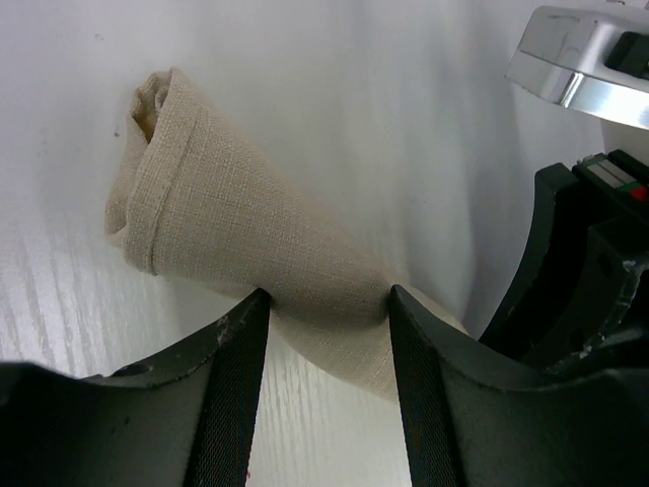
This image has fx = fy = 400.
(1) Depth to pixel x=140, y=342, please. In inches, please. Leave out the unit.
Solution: 6.1
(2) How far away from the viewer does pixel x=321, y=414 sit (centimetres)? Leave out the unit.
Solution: 18.6
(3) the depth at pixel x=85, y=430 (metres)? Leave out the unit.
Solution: 0.044
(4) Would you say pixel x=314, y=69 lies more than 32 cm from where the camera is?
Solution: No.
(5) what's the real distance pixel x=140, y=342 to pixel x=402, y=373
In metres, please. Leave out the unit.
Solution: 0.102
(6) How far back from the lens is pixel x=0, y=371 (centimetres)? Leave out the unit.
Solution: 3.4
